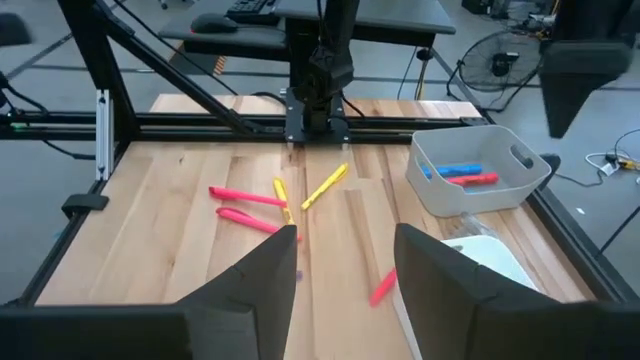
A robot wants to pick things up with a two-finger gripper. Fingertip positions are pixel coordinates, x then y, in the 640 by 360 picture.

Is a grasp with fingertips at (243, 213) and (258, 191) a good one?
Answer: Yes

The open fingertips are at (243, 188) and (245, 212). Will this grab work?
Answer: Yes

